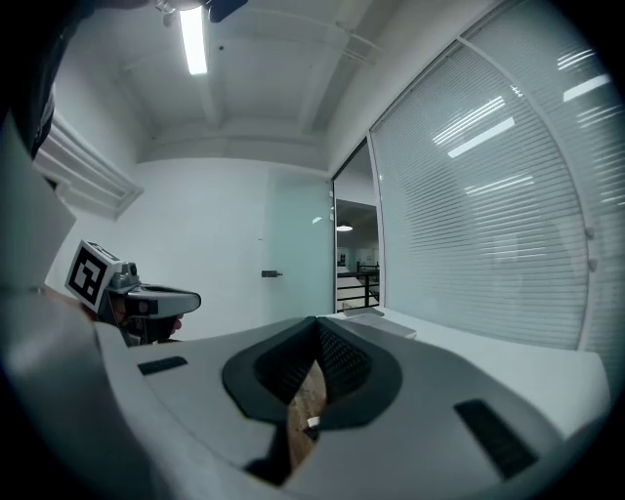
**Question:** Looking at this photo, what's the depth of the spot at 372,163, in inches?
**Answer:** Its depth is about 43.8in.

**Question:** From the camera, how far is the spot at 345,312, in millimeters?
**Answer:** That's 882mm.

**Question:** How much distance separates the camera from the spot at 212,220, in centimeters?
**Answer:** I'd say 148.3cm.

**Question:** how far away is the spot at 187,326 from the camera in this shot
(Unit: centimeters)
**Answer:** About 127.3cm from the camera.

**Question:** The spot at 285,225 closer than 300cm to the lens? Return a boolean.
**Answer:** true

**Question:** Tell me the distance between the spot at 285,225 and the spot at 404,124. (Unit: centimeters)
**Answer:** About 149.8cm, straight-line.

